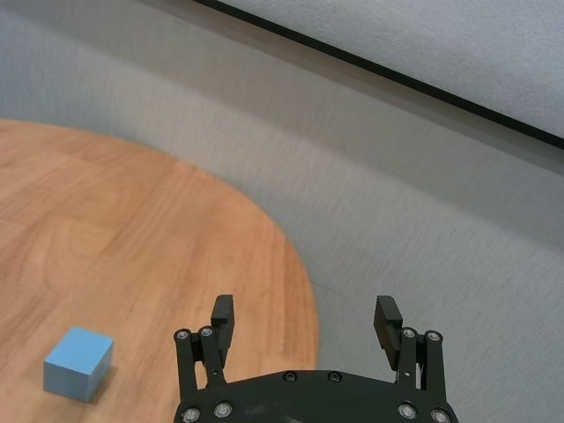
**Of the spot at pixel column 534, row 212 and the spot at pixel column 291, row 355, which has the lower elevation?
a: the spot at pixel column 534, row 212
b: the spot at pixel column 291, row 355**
b

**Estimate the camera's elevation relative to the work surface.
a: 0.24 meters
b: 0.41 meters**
a

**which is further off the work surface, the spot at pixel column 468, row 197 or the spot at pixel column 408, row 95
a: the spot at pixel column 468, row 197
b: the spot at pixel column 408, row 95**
b

